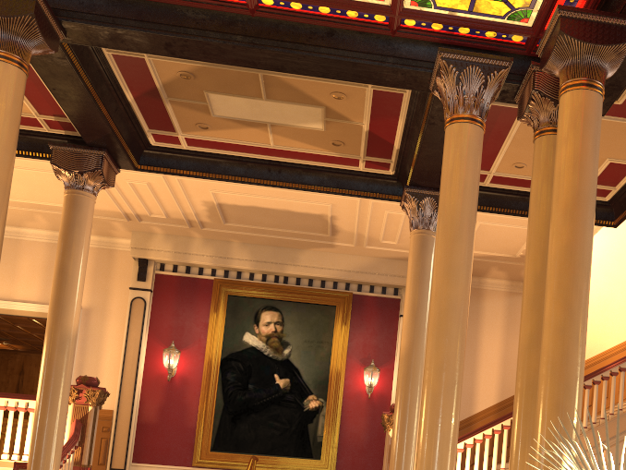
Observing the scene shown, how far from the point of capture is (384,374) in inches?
582

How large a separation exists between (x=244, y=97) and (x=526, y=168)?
3.52m

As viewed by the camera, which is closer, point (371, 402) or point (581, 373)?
point (581, 373)

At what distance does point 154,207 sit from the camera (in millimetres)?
13878

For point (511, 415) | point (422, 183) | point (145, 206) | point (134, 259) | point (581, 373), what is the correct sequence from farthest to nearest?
point (134, 259)
point (145, 206)
point (511, 415)
point (422, 183)
point (581, 373)

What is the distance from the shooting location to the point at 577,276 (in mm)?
6090

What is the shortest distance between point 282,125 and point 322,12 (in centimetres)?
241

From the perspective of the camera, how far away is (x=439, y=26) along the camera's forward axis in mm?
7659

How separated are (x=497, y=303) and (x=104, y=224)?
7263 millimetres

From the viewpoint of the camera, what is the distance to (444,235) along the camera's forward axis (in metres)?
7.12

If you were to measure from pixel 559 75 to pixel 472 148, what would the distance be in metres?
0.97

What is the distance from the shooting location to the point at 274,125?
10.1m

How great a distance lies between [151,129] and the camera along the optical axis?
10.7 m

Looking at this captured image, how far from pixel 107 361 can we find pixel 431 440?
32.4 ft

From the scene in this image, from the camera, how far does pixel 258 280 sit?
15405mm

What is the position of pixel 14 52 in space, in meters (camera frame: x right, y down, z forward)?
(-2.45, -1.43, 7.64)

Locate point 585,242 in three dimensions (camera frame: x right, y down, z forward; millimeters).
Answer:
(2113, 27, 6192)

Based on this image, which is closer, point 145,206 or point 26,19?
point 26,19

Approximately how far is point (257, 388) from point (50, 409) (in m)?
5.35

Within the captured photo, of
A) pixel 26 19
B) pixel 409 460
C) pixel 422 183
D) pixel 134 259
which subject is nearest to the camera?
pixel 26 19

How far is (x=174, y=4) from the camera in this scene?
312 inches

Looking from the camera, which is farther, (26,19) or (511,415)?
(511,415)

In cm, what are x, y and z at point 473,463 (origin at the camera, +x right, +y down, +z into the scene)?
(300, 420, 1443)
